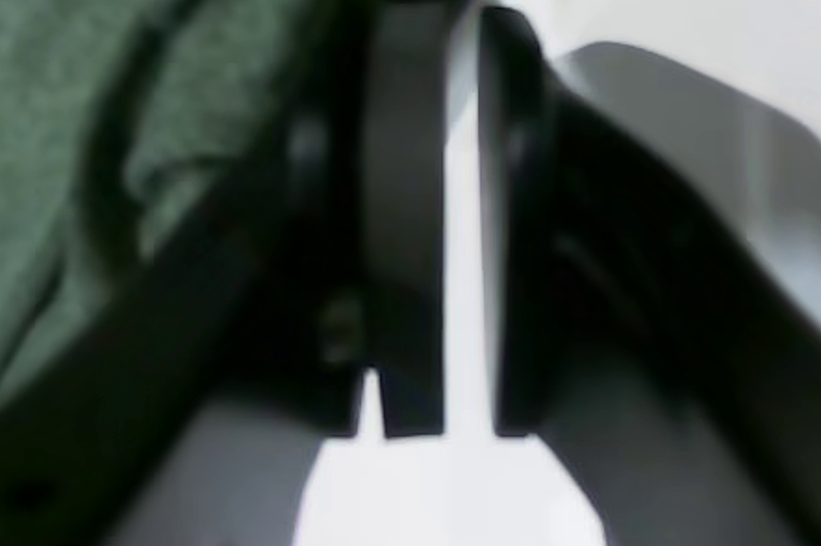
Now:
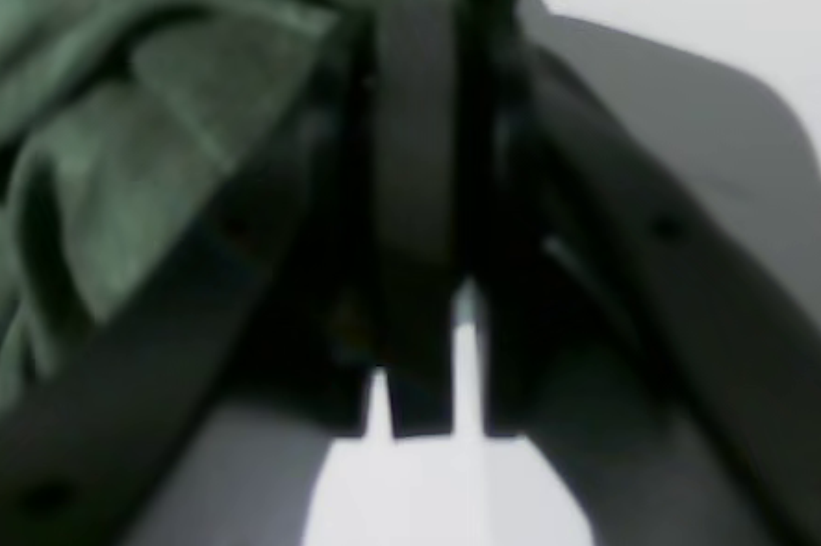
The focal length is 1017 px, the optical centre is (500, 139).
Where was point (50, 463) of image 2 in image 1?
on the gripper
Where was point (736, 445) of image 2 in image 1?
on the gripper
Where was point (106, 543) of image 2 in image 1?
on the gripper
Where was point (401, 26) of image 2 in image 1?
on the gripper
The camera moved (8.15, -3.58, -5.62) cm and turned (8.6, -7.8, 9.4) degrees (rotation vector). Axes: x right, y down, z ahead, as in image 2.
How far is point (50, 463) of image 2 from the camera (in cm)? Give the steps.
Same point in image 1: it moves with the camera, so can't triangulate
Depth ≈ 6.0 cm
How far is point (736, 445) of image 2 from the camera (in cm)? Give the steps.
Same point in image 1: it moves with the camera, so can't triangulate
Depth ≈ 6.2 cm
